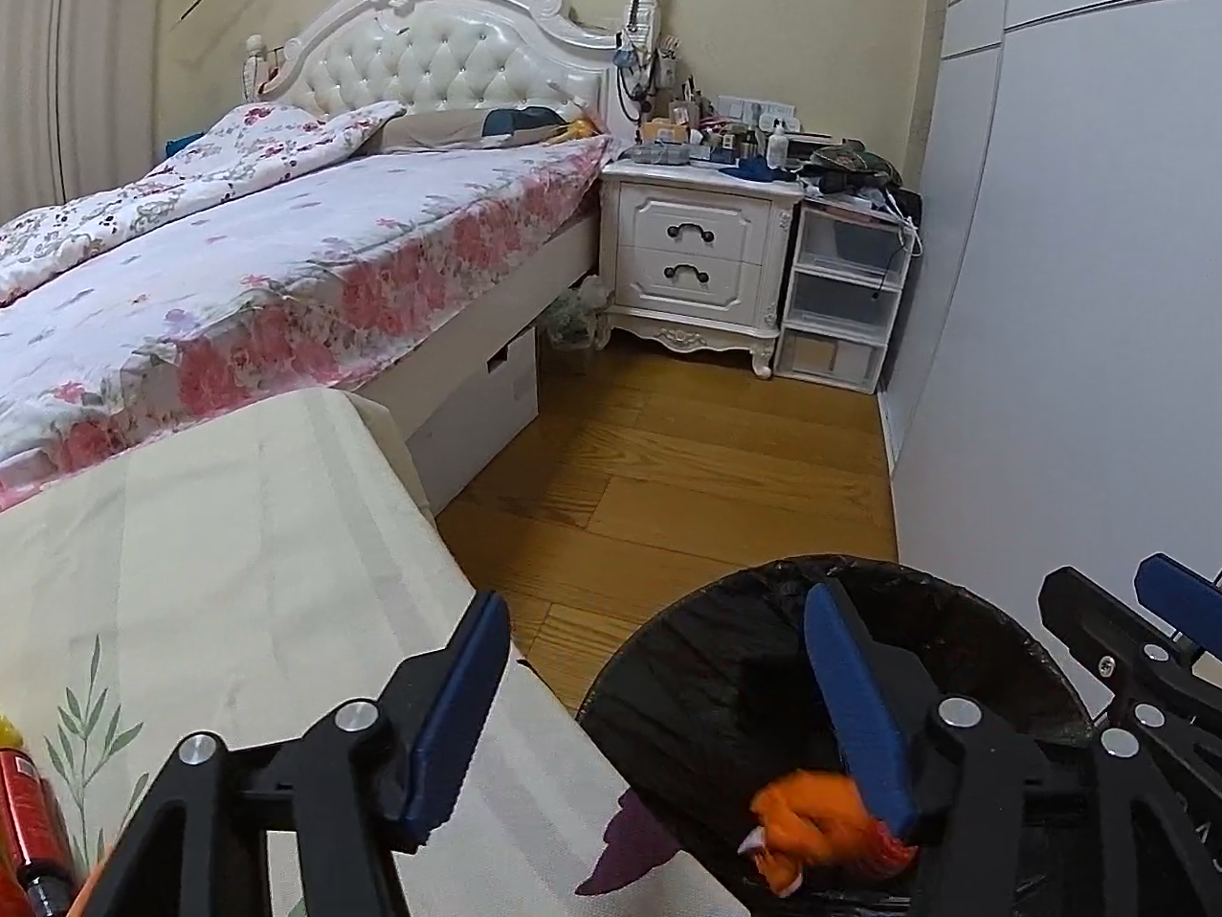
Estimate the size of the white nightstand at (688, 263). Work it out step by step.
True size ≈ 50.7 cm
Edges: (601, 249), (782, 280)
Size in the image = √((782 - 601)² + (280 - 249)²) = 184 px
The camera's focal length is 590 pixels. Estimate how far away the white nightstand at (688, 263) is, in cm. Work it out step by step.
Depth = focal length · true size / size in the image = 590 · 50.7 / 184 = 162.6 cm
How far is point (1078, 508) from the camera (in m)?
0.48
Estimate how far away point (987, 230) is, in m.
0.87
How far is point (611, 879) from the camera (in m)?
0.13
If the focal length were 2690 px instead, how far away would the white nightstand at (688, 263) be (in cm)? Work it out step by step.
Depth = focal length · true size / size in the image = 2690 · 50.7 / 184 = 741.2 cm
